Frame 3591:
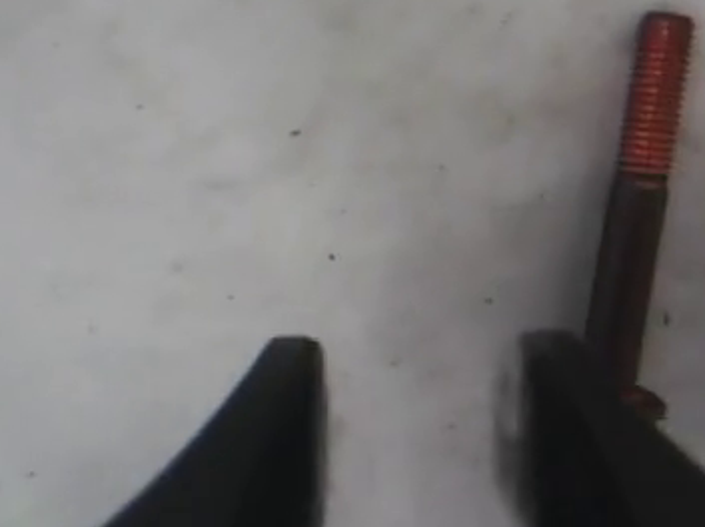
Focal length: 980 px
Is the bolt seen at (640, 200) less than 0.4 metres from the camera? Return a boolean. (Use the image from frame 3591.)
true
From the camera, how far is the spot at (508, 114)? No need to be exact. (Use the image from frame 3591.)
0.17 metres
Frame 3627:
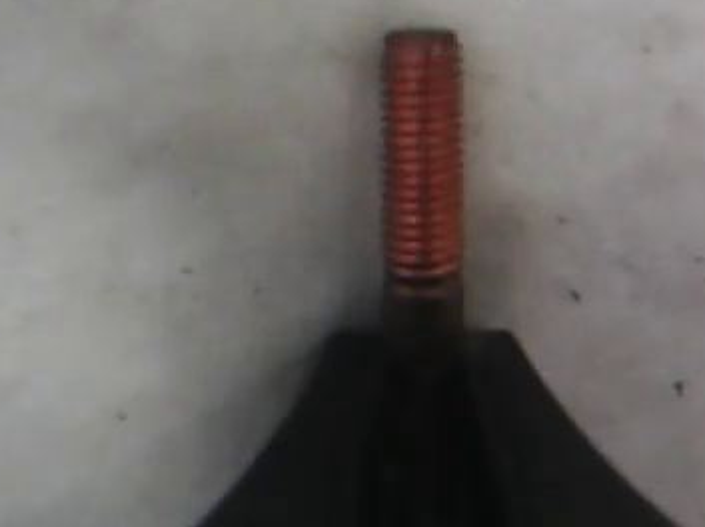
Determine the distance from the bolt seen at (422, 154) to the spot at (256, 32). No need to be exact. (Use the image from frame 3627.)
0.02 metres
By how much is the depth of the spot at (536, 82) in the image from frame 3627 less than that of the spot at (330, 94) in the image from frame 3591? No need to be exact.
0.05 metres
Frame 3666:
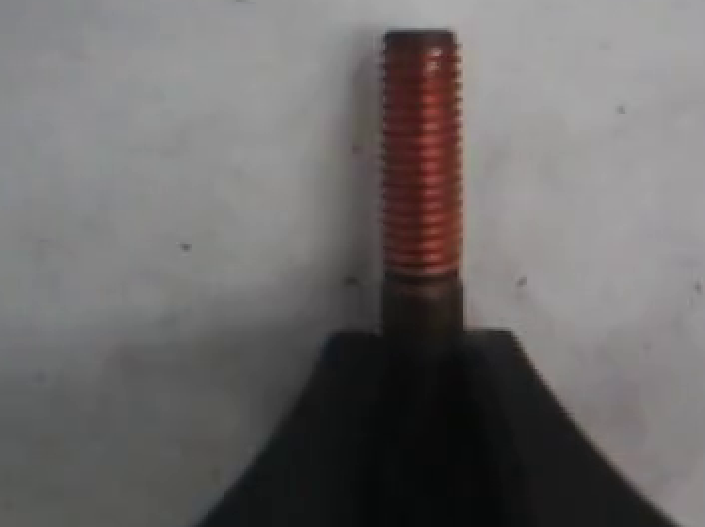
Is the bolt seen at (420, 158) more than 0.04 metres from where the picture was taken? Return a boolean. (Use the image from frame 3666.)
true
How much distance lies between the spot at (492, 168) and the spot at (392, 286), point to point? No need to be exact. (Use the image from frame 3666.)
0.03 metres
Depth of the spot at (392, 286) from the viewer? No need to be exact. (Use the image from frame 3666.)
0.11 metres
